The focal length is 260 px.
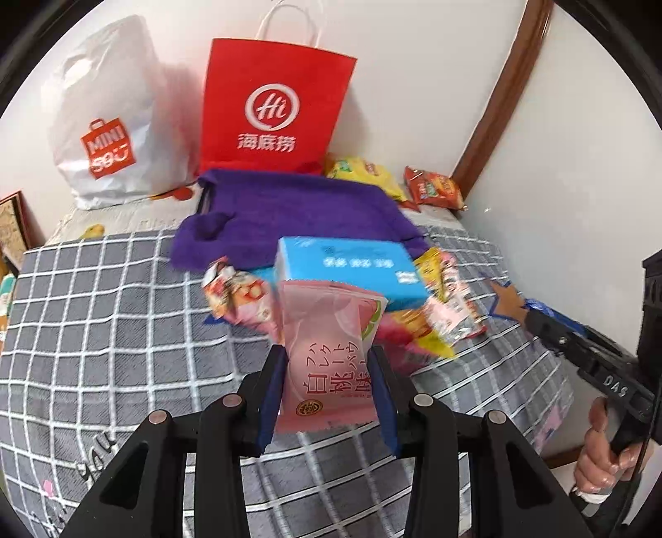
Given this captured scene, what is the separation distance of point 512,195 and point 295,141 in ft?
1.86

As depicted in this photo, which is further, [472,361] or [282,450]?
[472,361]

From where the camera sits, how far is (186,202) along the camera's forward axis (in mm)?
356

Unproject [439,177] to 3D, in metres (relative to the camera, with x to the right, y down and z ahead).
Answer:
(0.315, -0.304, 0.610)

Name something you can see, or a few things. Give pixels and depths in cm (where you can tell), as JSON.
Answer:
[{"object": "pink peach snack packet", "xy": [329, 352], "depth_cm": 10.8}, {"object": "checkered blanket", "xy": [104, 311]}]

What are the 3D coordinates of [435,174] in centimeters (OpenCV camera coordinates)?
(30.6, -31.4, 61.5)

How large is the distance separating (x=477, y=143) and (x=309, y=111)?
1.700 ft

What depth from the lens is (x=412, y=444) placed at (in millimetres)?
62

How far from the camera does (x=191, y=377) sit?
193mm

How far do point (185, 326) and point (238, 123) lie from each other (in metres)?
0.32

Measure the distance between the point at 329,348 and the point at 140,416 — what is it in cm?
18.2

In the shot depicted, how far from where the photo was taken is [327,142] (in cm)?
39.6

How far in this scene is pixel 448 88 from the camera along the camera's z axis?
16.78 inches

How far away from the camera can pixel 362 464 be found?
0.18 metres

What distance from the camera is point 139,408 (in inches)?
6.10

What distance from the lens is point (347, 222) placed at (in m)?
0.41

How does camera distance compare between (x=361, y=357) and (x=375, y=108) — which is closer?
(x=361, y=357)

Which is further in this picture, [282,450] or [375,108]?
[375,108]
